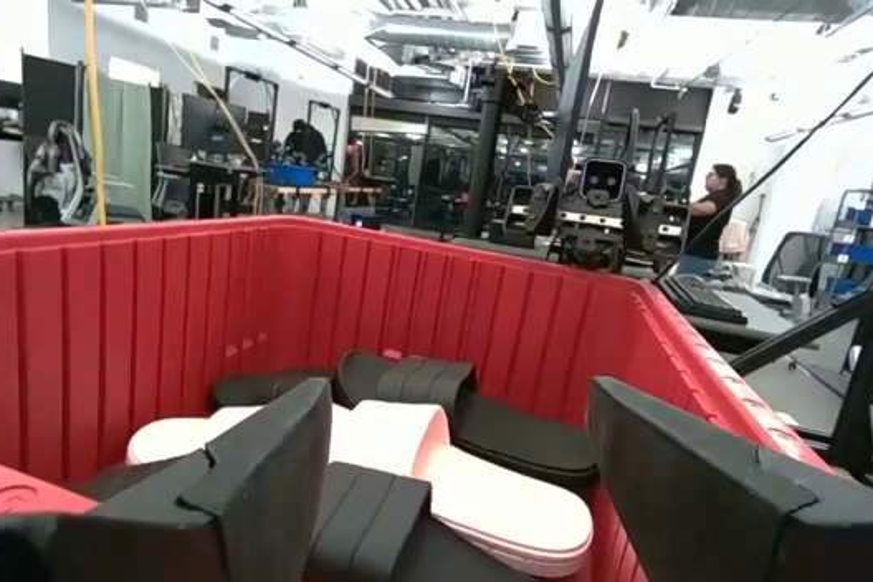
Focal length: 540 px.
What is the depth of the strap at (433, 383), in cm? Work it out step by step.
Real span ~ 7.3 cm
Edge pixels: (387, 370), (460, 391)
Apparent span = sqrt((460 - 387)**2 + (391 - 370)**2) = 76 px
Distance from the camera = focal length * real span / apparent span = 540 * 7.3 / 76 = 51.9 cm
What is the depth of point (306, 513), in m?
0.089
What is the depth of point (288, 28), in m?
5.291
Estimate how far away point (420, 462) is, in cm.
40.7
